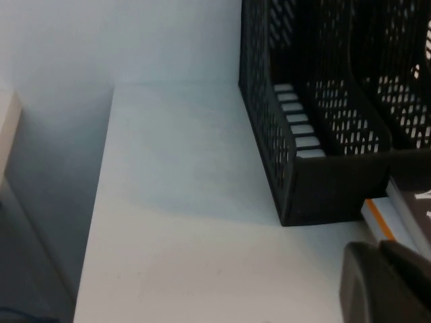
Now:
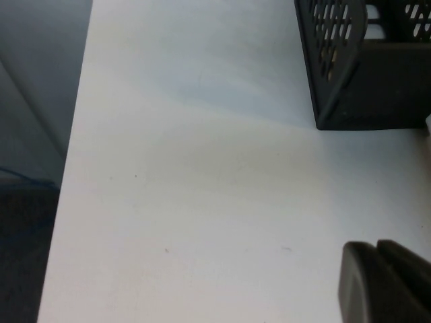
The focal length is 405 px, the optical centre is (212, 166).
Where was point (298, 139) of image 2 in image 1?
[268, 236]
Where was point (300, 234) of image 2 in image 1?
[277, 310]
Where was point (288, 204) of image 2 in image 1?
[265, 286]
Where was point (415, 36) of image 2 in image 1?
[345, 153]
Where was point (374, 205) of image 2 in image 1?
[334, 282]
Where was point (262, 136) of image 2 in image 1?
[240, 236]
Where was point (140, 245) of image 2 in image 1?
out of view
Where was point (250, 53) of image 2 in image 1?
[225, 176]
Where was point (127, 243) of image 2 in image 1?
out of view
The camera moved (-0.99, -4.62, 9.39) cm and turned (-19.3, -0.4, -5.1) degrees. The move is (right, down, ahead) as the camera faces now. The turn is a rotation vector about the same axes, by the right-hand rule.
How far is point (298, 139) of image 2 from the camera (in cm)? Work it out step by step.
Same point in image 1: (268, 236)
Lens distortion: small
With the camera's turn undone = (268, 236) rotated by (19.3, 0.4, 5.1) degrees = (270, 103)
Parallax in y = 103 - 139 = -36 px
Pixels from centre = 103 - 166 = -63 px
Depth = (focal length × move down - pixels from centre × move ahead) / parallax = (405 × (-4.62) - (-63) × 9.39) / (-36) = (-1871.1 - (-591.57)) / (-36) = -1279.53 / (-36) = 35.5 cm
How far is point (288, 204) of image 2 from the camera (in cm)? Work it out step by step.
Same point in image 1: (265, 286)
Lens distortion: small
With the camera's turn undone = (265, 286) rotated by (19.3, 0.4, 5.1) degrees = (261, 151)
Parallax in y = 151 - 204 = -53 px
Pixels from centre = 151 - 166 = -15 px
Depth = (focal length × move down - pixels from centre × move ahead) / parallax = (405 × (-4.62) - (-15) × 9.39) / (-53) = (-1871.1 - (-140.85)) / (-53) = -1730.25 / (-53) = 32.6 cm
